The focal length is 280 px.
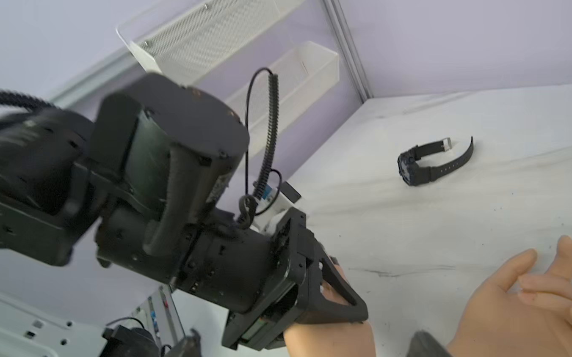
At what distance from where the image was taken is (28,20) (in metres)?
0.488

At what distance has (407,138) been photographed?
587 millimetres

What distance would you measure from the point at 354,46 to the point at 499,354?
759 mm

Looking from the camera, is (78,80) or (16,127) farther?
(78,80)

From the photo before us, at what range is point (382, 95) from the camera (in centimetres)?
84.5

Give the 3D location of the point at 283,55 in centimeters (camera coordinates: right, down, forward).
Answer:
(-0.3, -27.7, 69.8)

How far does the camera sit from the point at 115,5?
541 millimetres

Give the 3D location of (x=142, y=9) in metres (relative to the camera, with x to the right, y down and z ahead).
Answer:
(-0.268, -0.296, 0.563)

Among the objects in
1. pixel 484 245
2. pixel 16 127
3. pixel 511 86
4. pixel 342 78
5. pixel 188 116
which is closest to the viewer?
pixel 188 116

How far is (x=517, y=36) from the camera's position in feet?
1.637

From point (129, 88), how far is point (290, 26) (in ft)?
2.242

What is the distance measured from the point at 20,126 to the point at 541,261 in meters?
0.461

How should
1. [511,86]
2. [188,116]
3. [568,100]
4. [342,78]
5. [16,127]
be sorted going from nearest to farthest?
1. [188,116]
2. [16,127]
3. [568,100]
4. [511,86]
5. [342,78]

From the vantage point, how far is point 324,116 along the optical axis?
0.830 m

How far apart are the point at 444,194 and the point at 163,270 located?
0.407 m

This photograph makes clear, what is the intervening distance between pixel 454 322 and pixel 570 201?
0.651 feet

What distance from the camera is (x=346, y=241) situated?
1.525 feet

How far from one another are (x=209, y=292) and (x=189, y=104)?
0.368ft

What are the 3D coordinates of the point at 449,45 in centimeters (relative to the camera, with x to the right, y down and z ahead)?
(35.4, -26.8, 60.3)

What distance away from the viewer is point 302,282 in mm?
178

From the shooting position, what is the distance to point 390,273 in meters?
0.377

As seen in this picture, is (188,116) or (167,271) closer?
(188,116)

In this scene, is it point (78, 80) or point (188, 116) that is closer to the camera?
point (188, 116)
